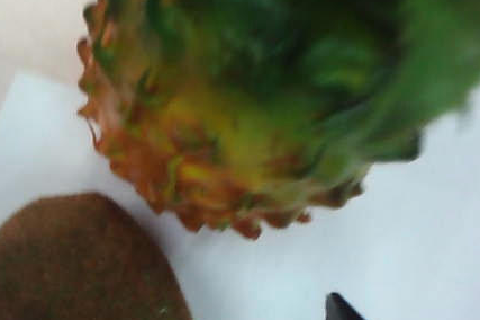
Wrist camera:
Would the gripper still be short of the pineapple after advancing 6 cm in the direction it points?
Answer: no
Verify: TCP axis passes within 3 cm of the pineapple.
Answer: no
